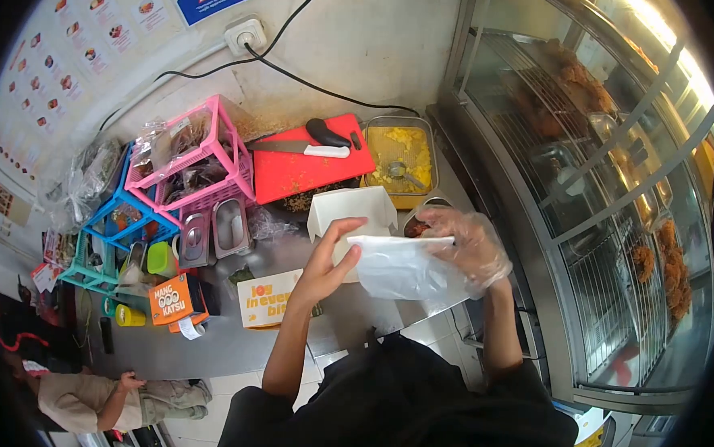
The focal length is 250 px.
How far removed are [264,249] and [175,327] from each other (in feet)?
1.272

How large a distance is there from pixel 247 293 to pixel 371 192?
0.381 meters

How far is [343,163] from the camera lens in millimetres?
686

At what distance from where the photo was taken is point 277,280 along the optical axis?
52.5cm

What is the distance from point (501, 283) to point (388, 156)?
0.584m

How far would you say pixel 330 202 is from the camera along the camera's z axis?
0.596 m

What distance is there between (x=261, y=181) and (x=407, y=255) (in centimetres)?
53.5

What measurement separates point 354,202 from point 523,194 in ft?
1.457

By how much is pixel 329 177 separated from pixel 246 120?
32.2cm

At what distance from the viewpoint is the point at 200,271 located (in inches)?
27.65

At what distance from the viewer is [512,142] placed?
0.556m

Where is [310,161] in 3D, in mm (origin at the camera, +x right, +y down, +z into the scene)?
(-134, -179, 696)

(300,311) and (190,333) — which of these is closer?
(300,311)

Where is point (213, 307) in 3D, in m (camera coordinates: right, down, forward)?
(-0.427, 0.253, 0.623)

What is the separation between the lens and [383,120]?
83.3 cm

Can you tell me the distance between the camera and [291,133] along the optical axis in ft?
2.711

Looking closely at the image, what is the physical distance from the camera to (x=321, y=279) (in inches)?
12.34

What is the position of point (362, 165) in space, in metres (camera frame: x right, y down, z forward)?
(0.015, -0.163, 0.682)

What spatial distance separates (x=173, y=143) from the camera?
0.437 meters
